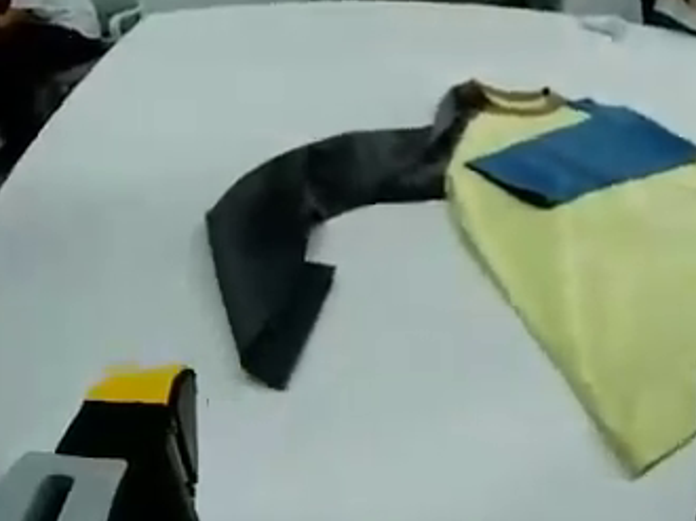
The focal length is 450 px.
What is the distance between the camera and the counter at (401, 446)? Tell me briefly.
The depth is 19.4 cm.
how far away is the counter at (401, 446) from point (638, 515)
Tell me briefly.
~11.5 cm
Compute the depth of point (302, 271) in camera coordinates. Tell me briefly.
I'd say 27.3 cm.
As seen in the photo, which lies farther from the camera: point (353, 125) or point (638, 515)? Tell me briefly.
Looks like point (353, 125).
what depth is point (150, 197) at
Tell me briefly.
It's 34.0 cm away.
